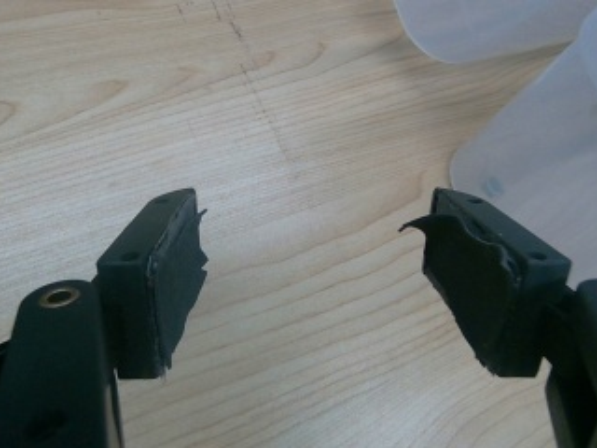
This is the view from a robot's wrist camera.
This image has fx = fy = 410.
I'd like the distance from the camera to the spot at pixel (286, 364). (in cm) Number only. 16.9
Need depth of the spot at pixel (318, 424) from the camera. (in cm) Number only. 16.4
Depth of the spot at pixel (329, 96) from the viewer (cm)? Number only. 22.9
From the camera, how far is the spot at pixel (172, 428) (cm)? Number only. 15.0
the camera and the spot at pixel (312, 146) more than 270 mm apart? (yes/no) No
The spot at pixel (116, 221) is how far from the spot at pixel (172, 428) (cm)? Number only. 8.8
